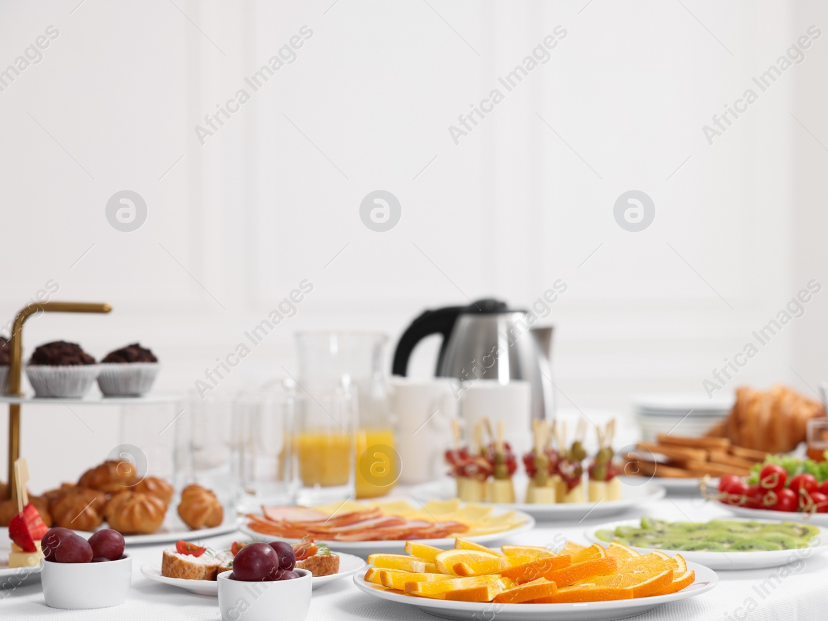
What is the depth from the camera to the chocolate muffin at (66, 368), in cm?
213.7
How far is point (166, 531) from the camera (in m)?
2.16
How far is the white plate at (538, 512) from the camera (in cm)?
233.7
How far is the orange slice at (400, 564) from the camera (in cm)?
191.1
